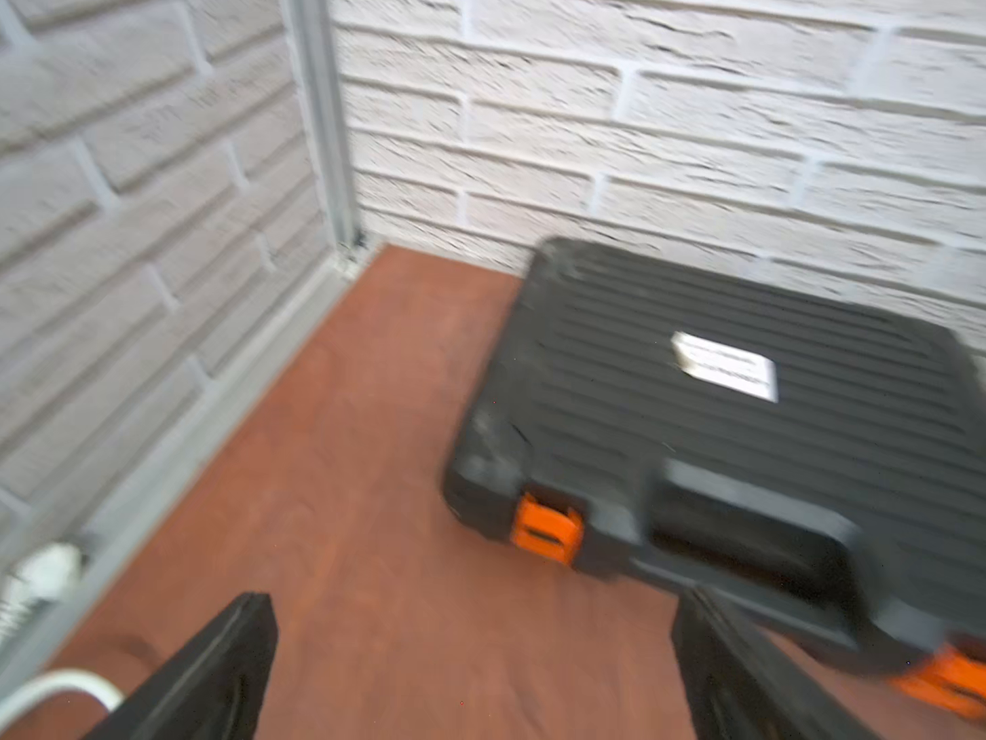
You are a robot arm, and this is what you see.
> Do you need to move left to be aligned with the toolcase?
no
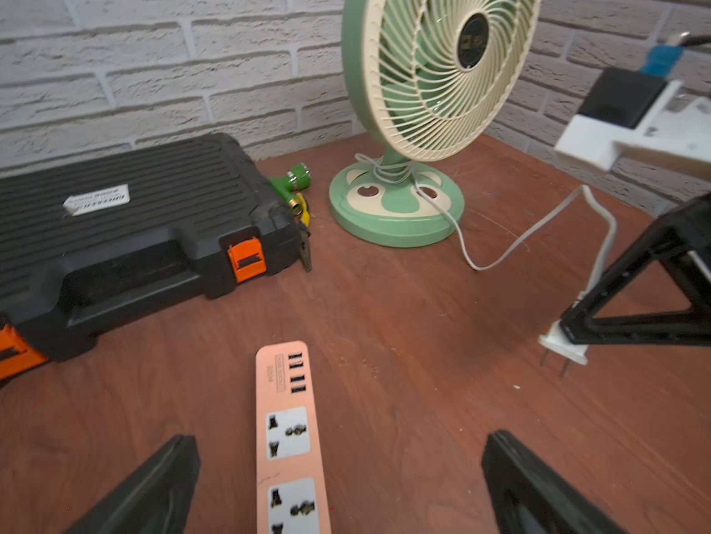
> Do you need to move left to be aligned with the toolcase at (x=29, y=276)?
yes
